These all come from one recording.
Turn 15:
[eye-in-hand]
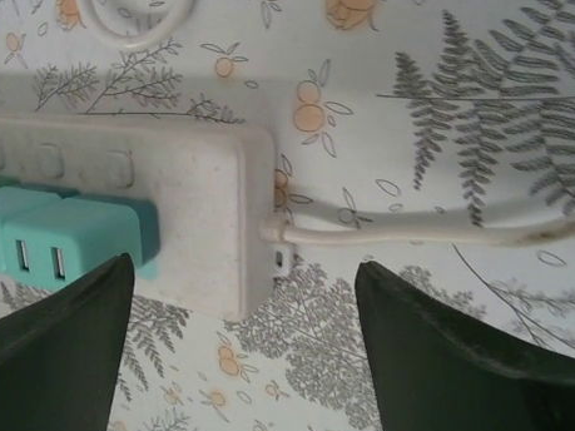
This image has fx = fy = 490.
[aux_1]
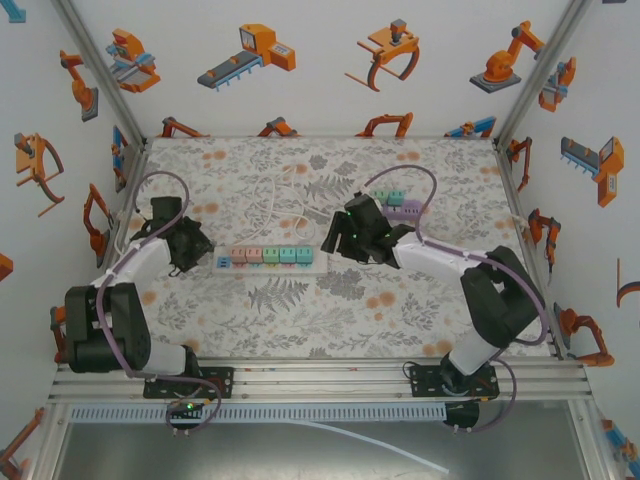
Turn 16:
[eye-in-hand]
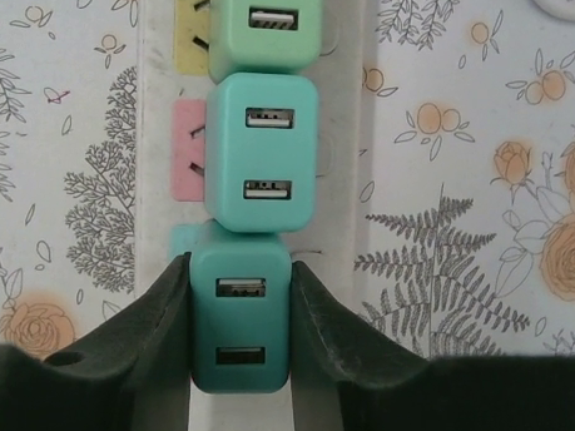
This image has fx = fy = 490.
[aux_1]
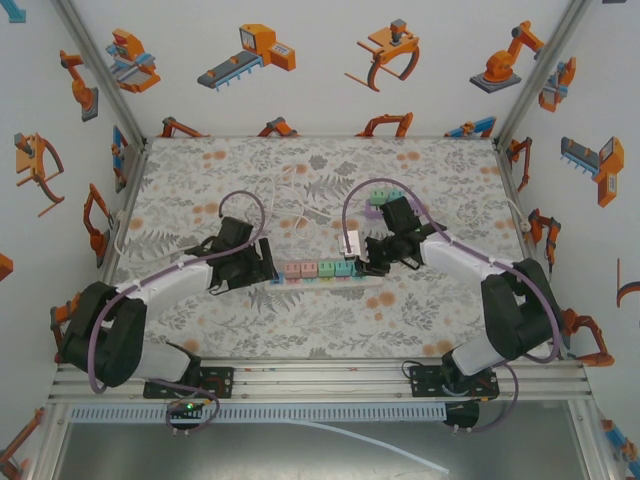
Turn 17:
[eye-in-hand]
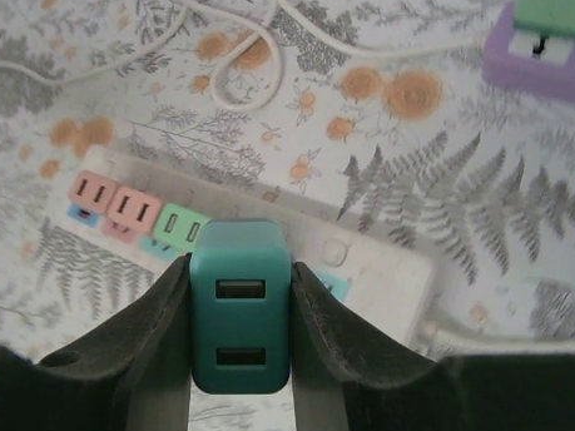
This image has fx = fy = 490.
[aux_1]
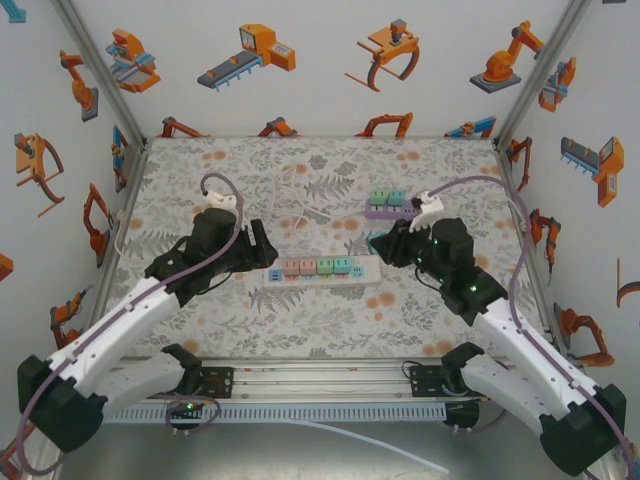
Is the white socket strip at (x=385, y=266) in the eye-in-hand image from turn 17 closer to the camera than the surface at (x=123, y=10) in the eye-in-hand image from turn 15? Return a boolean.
False
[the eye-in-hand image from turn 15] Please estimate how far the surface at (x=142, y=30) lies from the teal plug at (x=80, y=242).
106 millimetres.
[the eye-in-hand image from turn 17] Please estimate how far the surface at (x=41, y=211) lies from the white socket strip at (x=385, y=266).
331 millimetres.
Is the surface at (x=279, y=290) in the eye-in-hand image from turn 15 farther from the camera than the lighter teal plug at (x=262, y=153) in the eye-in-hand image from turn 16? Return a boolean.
True
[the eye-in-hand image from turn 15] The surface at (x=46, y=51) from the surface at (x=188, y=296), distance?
148 millimetres.
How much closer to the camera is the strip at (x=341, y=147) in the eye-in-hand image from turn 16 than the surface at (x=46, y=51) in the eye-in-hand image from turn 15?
52 millimetres.
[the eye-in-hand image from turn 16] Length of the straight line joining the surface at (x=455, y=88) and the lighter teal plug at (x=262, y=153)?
127 millimetres.
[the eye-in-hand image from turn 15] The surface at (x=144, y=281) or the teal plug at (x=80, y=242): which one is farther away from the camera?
The surface at (x=144, y=281).
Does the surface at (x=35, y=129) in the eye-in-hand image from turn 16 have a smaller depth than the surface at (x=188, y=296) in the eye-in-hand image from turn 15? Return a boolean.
True
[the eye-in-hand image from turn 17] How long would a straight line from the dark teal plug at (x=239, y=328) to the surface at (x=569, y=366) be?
91 millimetres.
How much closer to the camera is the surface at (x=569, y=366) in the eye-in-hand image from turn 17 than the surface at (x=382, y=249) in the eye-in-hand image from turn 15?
164 millimetres.
